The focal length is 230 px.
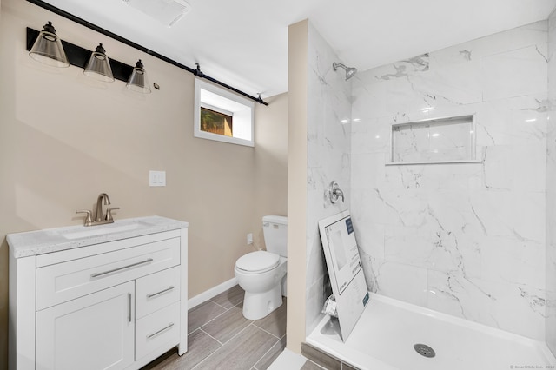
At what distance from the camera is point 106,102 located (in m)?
1.65

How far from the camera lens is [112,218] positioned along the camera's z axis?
1.63 metres

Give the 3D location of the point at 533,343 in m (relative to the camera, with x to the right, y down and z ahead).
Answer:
(1.68, 1.04, 1.50)

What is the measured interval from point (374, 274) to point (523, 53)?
197 cm

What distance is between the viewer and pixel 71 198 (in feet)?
4.95

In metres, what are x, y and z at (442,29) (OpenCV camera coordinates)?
(1.14, -1.08, 1.58)

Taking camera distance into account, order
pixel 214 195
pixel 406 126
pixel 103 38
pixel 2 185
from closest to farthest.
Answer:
pixel 2 185 < pixel 103 38 < pixel 406 126 < pixel 214 195

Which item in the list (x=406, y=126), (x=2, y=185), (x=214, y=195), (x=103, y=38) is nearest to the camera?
(x=2, y=185)

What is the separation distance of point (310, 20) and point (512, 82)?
145cm

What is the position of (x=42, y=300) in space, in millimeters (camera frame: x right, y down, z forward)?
(-1101, 537, 1067)

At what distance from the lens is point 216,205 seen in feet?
8.04

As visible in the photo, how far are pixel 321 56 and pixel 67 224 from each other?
2081 mm

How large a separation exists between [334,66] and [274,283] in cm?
193

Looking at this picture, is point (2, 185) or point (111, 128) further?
point (111, 128)

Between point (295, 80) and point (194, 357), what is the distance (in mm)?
2032

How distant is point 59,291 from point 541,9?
123 inches

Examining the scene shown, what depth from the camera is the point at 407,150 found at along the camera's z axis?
6.51ft

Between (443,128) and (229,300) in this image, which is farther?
(229,300)

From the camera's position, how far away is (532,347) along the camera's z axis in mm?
1479

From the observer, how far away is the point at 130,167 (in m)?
1.80

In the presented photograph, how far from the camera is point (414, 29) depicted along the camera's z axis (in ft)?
5.22

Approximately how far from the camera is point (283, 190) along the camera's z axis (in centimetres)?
272

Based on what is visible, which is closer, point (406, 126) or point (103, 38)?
point (103, 38)
